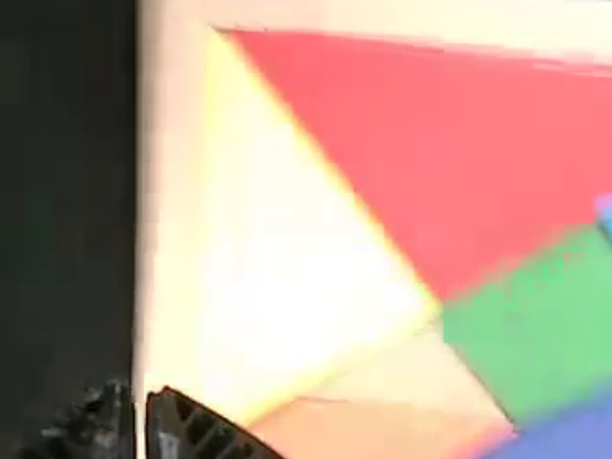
> Depth reading at the flat red triangle @ x=485, y=143? Answer in cm. Digits only.
17.2
> Depth reading at the square wooden tray @ x=169, y=143? Answer in cm. Digits only.
16.7
> Depth reading at the point at x=49, y=60? Answer in cm. Digits only.
15.9
> Depth reading at the point at x=481, y=122? Answer in cm. Digits only.
17.0
